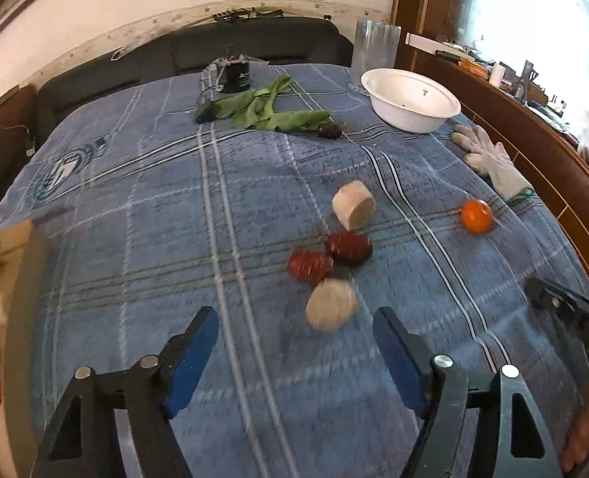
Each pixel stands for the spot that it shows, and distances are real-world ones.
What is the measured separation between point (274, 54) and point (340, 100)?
0.908 m

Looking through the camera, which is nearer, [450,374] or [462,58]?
[450,374]

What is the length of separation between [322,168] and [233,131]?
0.325 ft

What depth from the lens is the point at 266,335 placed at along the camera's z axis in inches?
5.37

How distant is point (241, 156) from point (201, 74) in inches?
15.05

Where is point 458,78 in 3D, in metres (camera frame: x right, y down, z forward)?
(0.540, -0.534, 0.578)

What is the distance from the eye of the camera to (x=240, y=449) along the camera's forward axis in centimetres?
9.3

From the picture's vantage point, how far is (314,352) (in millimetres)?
130

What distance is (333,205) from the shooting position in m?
0.188

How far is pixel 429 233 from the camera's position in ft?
0.623

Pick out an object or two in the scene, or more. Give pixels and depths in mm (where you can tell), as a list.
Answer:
- sofa [191, 53]: 862 mm
- white glove [494, 163]: 239 mm
- white bowl [410, 99]: 329 mm
- orange [477, 216]: 183 mm
- cardboard tray [22, 294]

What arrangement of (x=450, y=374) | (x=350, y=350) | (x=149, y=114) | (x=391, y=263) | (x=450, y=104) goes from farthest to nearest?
1. (x=149, y=114)
2. (x=450, y=104)
3. (x=391, y=263)
4. (x=350, y=350)
5. (x=450, y=374)

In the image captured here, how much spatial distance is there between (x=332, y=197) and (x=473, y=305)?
0.475 feet

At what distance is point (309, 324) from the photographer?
0.463 feet

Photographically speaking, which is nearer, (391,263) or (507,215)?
(391,263)

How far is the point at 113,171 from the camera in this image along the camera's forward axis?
0.219 m

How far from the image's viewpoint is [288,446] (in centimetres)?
9.6

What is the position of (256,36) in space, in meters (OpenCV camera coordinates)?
(-0.176, -0.946, 0.889)
